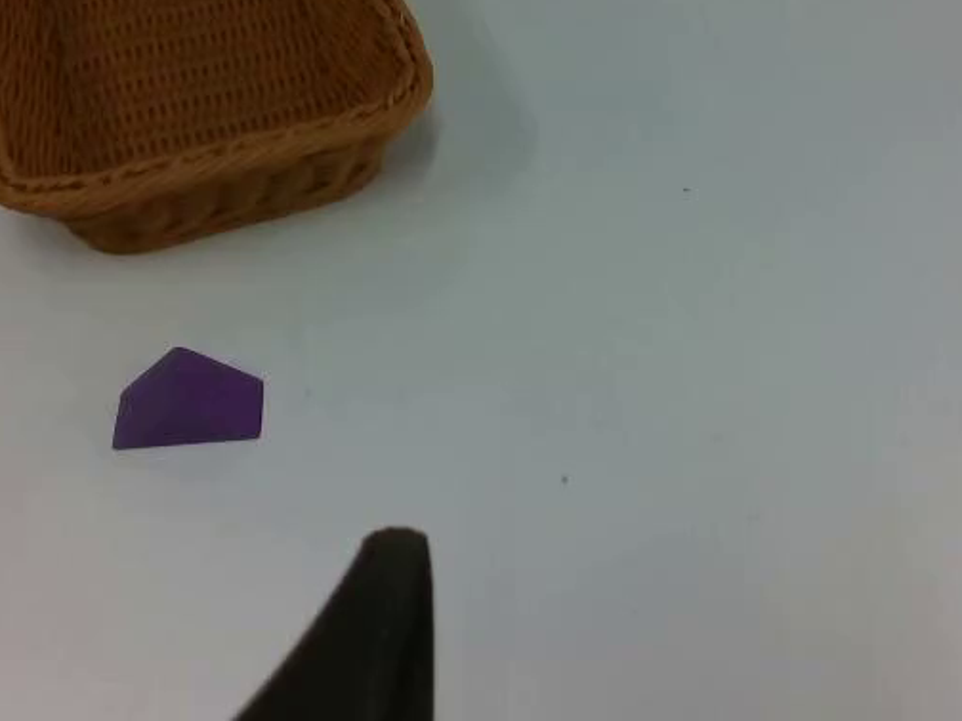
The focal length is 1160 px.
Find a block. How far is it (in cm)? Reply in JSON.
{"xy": [189, 403], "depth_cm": 47.5}
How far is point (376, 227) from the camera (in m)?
0.539
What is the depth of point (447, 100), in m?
0.599
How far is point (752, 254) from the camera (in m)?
0.521
